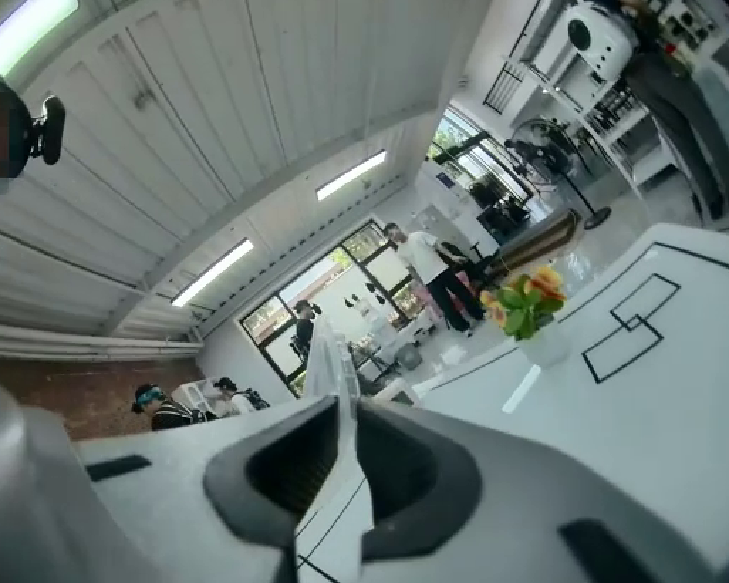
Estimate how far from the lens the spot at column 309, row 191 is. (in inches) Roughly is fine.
110 inches.

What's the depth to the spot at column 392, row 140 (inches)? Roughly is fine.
119 inches.

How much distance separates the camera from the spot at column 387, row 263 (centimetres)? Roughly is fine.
395 centimetres.

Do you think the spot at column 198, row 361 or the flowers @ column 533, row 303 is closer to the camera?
The flowers @ column 533, row 303.

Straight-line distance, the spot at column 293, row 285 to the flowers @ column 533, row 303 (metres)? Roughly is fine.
3.79 metres.

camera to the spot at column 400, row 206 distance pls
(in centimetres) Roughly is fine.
404 centimetres.

